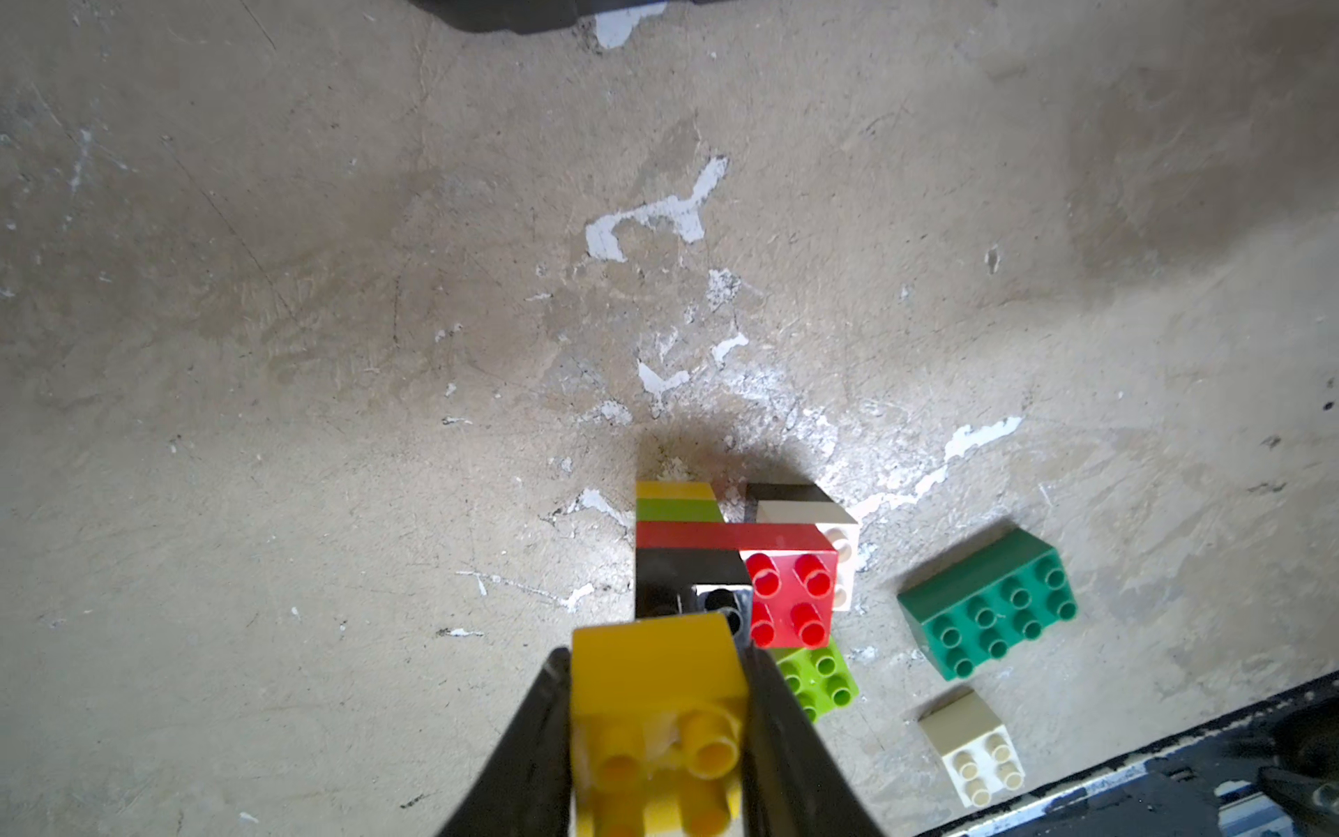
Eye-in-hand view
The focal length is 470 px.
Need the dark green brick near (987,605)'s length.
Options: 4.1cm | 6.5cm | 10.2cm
6.5cm
